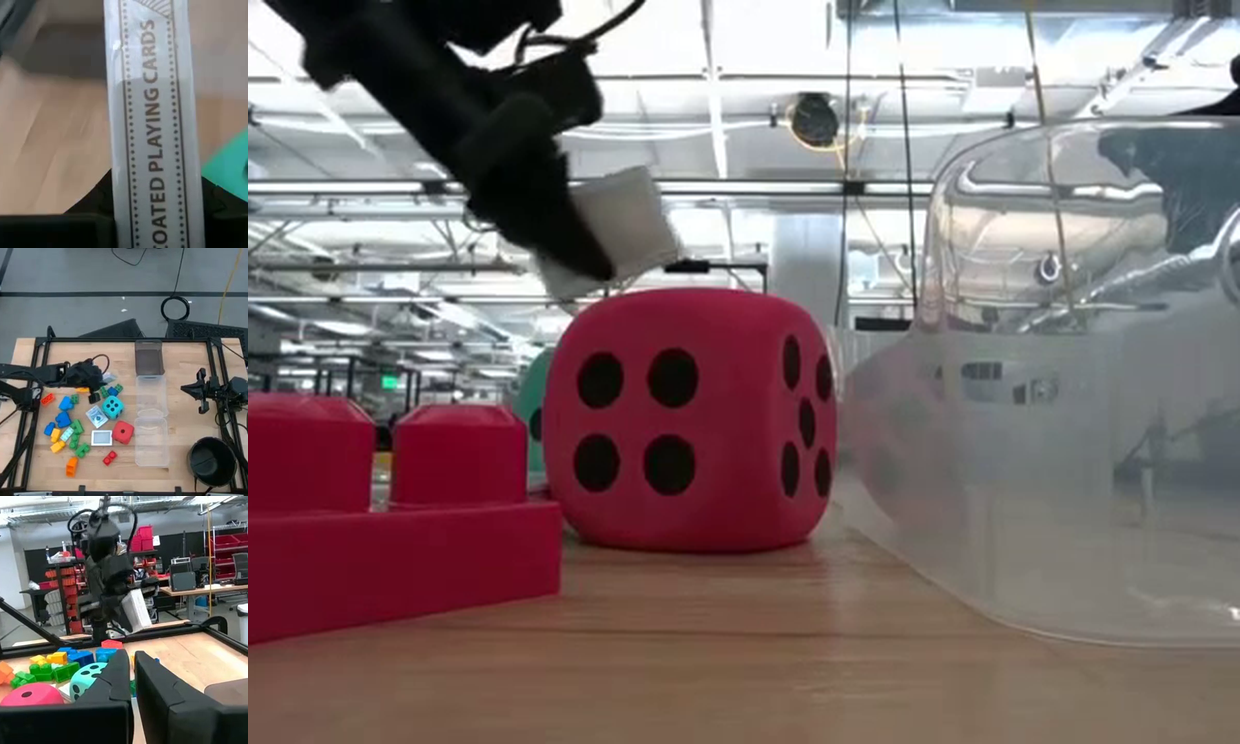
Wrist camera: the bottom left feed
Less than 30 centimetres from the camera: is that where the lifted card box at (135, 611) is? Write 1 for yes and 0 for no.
0
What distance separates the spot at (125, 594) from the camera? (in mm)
Roughly 440 millimetres
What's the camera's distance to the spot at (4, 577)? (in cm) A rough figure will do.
Roughly 498 centimetres
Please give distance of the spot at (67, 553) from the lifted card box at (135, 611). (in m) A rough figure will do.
Roughly 2.48 metres
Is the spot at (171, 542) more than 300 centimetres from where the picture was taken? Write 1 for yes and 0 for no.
1
